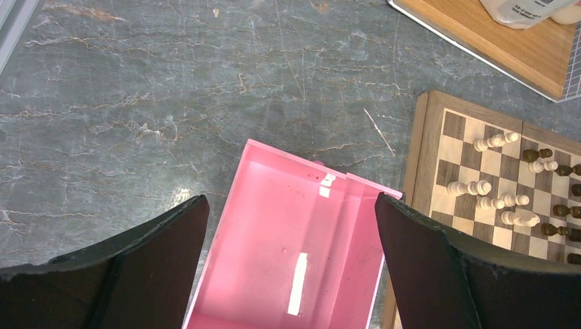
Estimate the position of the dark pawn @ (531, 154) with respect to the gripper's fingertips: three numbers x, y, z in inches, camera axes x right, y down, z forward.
12.1, -1.3, 9.0
